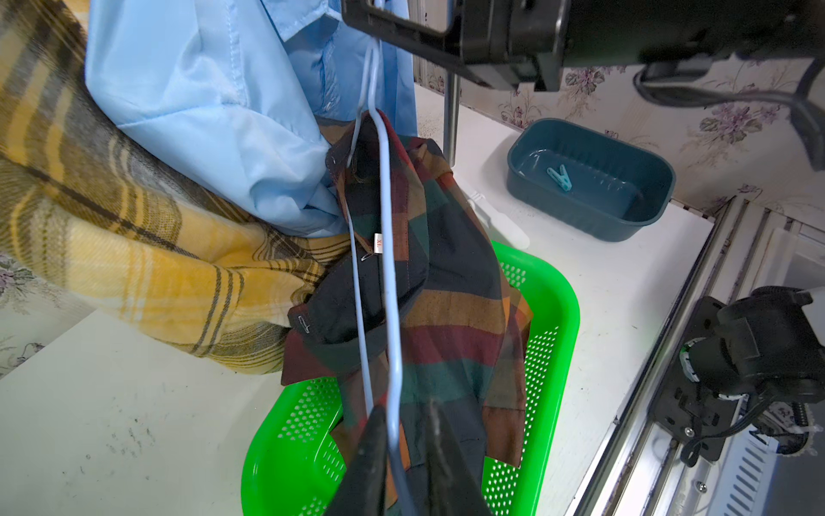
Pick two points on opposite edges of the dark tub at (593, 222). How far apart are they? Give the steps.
Actual span ≈ 17.5 cm
Edge pixels: (570, 225), (605, 135)
Span in the image = √((605 − 570)² + (225 − 135)²) = 97 px
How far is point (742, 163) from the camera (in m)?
0.475
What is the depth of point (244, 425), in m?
0.392
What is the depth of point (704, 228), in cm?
48.2
